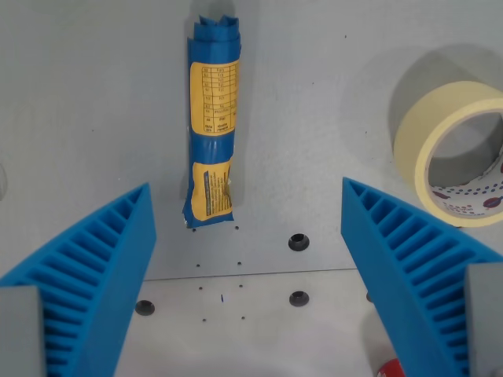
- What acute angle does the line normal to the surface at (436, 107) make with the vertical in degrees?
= 90
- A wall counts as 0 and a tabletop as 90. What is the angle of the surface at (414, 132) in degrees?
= 1
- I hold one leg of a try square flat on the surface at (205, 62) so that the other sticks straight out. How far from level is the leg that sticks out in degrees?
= 65
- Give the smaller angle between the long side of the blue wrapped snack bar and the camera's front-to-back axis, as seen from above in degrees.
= 6
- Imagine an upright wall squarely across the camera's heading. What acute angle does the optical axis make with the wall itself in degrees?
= 26
